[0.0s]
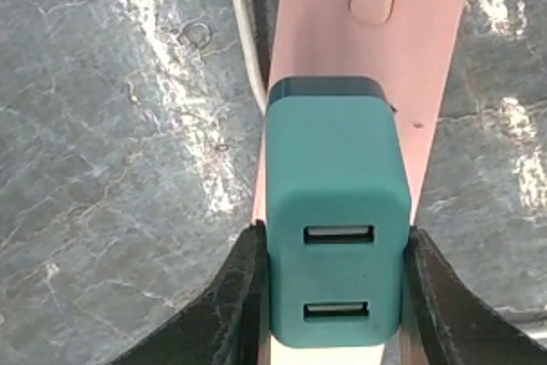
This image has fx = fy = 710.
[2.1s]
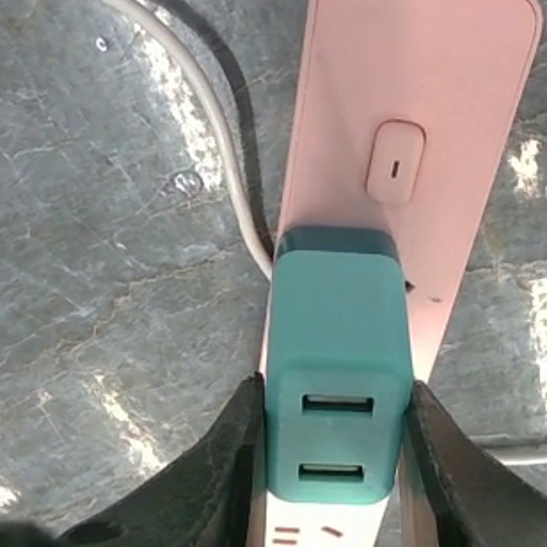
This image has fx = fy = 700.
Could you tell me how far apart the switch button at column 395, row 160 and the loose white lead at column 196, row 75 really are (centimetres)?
I'd say 5.3 centimetres.
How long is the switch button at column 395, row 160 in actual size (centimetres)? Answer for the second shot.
around 1.7 centimetres
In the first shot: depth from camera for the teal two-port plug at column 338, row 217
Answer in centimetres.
It's about 12.4 centimetres away.
